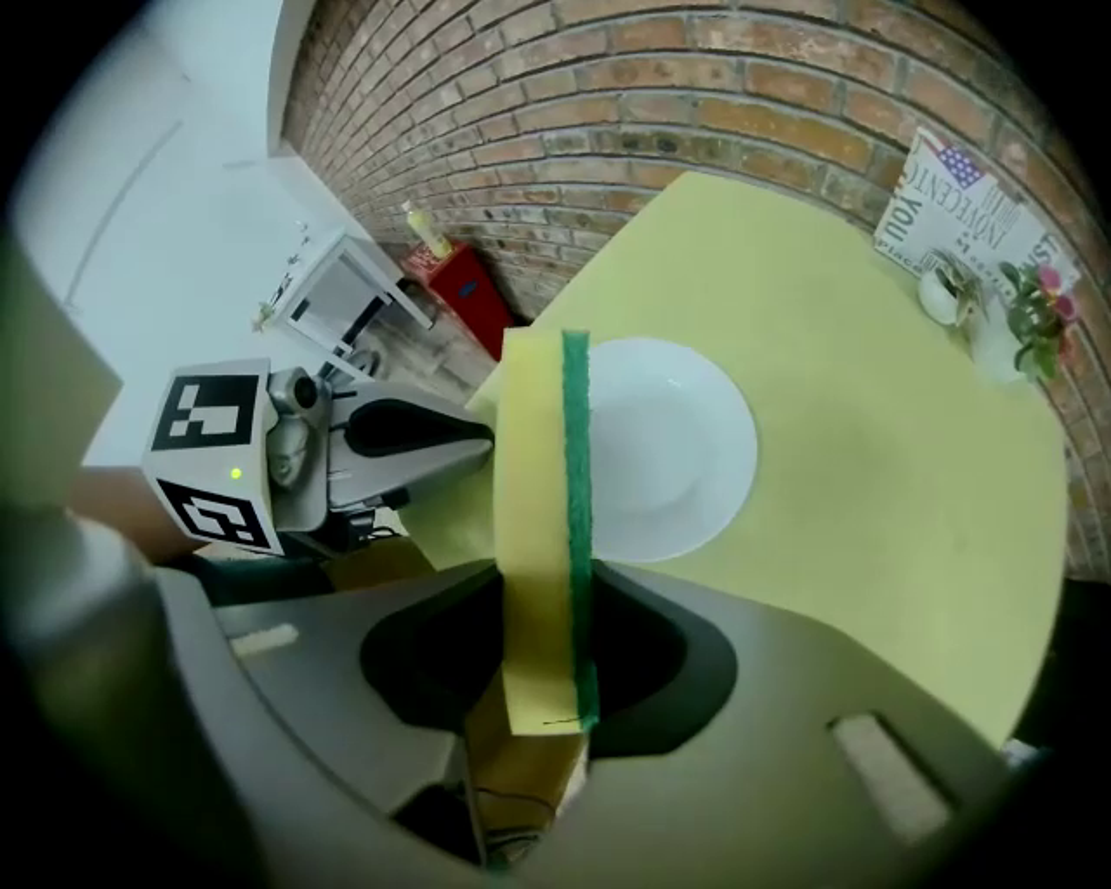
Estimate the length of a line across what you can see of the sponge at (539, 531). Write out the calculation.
Physical size ≈ 3.3 cm
Edge pixels: (496, 533), (591, 530)
Apparent size = √((591 - 496)² + (533 - 530)²) = 95 px
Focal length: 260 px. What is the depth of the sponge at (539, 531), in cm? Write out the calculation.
Distance = focal length · physical size / apparent size = 260 · 3.3 / 95 = 9.0 cm
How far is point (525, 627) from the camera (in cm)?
8.0
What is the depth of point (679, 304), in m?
0.20
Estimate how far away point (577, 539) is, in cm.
8.7
